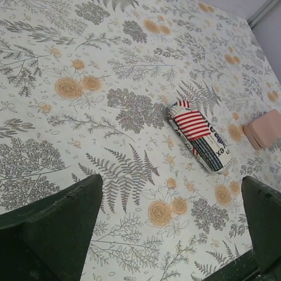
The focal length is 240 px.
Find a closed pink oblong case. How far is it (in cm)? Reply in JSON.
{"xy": [266, 129], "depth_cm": 58.8}
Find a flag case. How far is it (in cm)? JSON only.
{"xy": [198, 134], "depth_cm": 43.3}
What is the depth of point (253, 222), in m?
0.13
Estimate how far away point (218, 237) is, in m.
0.41
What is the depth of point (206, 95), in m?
0.56
